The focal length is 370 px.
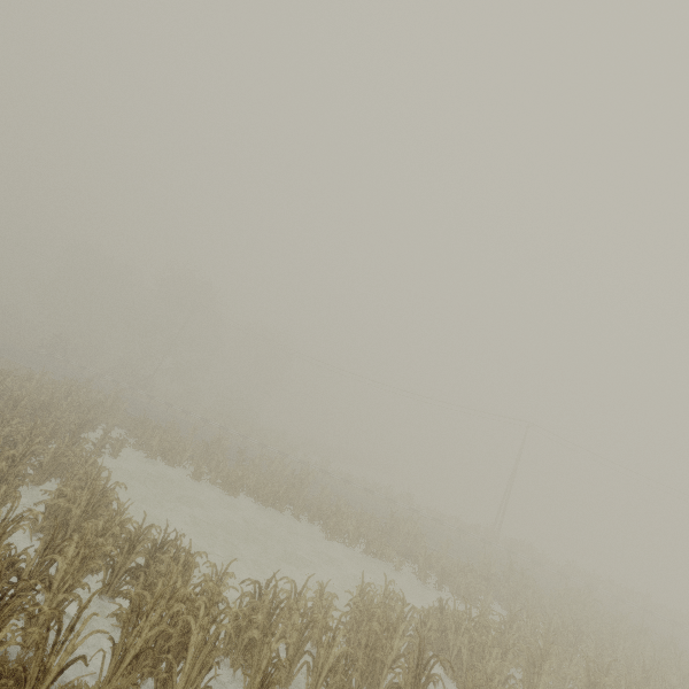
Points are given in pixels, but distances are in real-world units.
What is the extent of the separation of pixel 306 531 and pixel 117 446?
983cm

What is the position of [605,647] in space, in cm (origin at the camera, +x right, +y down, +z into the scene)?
(965, 1121, 1320)

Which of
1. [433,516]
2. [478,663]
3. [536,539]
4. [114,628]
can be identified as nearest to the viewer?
[114,628]

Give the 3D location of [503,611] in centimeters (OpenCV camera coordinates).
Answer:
(759, 1277, 1716)

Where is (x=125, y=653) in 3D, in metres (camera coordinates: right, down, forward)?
(-3.23, 4.59, 5.42)

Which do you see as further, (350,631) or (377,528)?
(377,528)

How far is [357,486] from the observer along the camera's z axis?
31.0 metres

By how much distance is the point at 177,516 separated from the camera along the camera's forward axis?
14.6 meters

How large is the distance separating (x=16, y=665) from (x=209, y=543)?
962 centimetres

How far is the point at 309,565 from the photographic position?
14914 millimetres

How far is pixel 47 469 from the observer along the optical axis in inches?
452

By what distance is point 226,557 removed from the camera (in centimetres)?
1282

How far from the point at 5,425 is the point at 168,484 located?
310 inches

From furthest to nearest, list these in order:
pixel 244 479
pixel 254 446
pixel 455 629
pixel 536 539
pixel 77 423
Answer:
pixel 536 539, pixel 254 446, pixel 244 479, pixel 77 423, pixel 455 629

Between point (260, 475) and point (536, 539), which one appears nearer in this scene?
point (260, 475)

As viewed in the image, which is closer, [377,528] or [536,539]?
[377,528]
